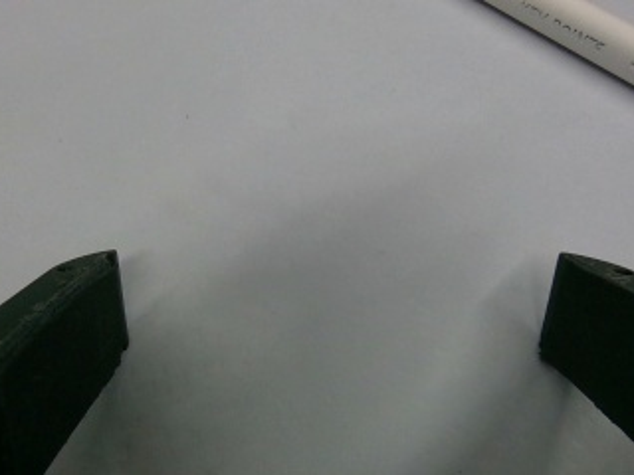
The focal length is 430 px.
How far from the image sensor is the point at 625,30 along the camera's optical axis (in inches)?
5.12

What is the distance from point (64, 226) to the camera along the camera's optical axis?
4.35 inches

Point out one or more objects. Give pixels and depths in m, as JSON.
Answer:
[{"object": "white stick", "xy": [619, 54], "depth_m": 0.131}]

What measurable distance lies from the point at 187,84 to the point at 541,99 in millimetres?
109

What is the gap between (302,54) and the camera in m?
0.139

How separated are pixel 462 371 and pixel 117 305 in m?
0.075

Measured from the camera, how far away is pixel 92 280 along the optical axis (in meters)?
0.072

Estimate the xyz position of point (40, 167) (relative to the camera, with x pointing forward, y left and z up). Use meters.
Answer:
(0.118, 0.079, 0.020)

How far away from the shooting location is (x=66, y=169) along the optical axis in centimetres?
11.8

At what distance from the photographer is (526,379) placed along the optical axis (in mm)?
98

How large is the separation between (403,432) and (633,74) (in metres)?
0.124

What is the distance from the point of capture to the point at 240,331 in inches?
3.96

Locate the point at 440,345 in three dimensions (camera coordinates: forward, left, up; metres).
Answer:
(0.101, -0.029, -0.025)

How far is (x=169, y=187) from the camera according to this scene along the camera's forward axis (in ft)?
0.382

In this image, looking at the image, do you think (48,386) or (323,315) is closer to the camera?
(48,386)

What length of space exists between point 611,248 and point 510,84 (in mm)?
58

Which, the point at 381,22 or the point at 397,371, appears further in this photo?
the point at 381,22
